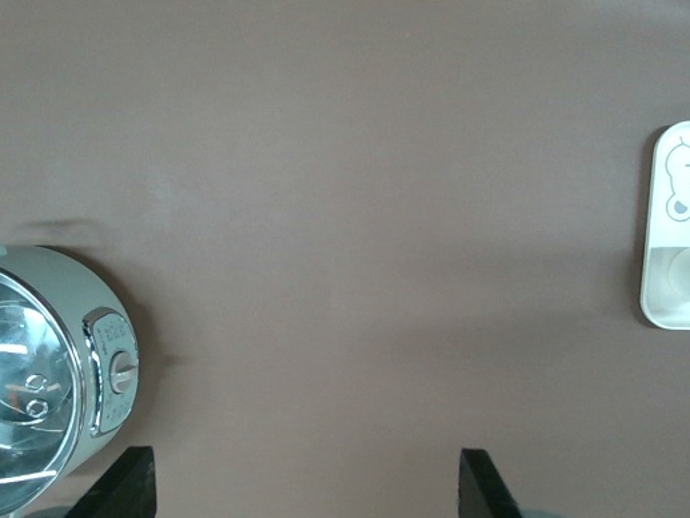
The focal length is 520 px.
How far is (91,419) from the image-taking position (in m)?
0.460

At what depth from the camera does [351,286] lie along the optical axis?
1.874 feet

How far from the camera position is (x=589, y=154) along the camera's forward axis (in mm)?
562

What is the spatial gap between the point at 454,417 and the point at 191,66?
48.2 cm

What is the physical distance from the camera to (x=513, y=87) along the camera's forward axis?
1.835 ft

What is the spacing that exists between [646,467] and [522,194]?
343 mm

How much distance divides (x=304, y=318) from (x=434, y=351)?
5.86 inches

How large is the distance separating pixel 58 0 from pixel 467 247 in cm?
51.5

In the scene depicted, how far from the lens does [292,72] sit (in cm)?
56.0

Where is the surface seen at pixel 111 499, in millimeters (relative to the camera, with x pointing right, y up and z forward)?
(-56, -58, 120)

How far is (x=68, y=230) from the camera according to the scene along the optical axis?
0.571 metres

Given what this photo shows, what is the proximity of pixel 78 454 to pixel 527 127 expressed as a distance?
55.6 cm

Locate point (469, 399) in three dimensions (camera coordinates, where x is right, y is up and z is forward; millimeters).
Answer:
(139, -159, 576)

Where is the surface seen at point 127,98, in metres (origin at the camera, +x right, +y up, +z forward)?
(-0.236, 0.174, 0.563)

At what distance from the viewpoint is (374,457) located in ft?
1.903

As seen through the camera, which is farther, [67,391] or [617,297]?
[617,297]

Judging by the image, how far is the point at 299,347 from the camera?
57.5 centimetres

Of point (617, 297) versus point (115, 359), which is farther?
point (617, 297)

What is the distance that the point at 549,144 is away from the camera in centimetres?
56.2

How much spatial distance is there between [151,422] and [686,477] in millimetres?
614
